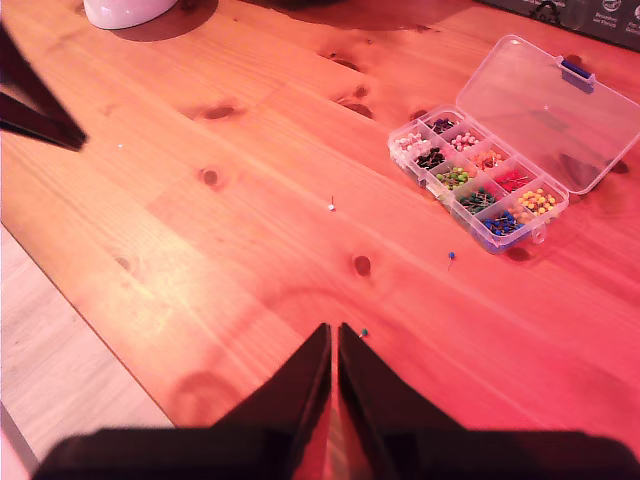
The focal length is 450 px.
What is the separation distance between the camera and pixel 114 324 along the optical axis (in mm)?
308

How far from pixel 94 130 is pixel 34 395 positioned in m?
0.257

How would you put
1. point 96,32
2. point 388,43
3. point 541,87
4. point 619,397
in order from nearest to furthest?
point 619,397, point 541,87, point 388,43, point 96,32

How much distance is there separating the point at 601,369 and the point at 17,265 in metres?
0.405

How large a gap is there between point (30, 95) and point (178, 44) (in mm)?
356

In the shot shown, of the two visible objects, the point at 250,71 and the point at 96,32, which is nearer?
the point at 250,71

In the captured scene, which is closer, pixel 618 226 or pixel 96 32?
pixel 618 226

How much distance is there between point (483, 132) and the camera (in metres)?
0.347

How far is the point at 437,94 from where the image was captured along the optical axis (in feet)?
1.312

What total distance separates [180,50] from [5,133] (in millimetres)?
197

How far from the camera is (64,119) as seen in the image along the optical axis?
20.1 centimetres

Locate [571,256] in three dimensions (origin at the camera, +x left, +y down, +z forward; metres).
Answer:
(-0.157, 0.009, 0.291)

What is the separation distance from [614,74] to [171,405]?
1.400 ft

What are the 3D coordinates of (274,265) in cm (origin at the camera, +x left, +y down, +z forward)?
(3.7, 1.6, 31.9)

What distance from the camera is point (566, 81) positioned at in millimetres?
321

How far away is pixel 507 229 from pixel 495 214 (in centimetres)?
1.4

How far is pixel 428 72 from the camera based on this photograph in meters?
0.419

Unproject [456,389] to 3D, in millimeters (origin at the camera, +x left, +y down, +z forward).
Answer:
(-73, 82, 253)

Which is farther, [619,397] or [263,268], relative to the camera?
[263,268]

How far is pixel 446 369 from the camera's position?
0.855ft

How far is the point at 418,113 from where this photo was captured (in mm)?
389

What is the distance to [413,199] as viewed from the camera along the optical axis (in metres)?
0.336

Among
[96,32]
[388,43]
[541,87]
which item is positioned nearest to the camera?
[541,87]
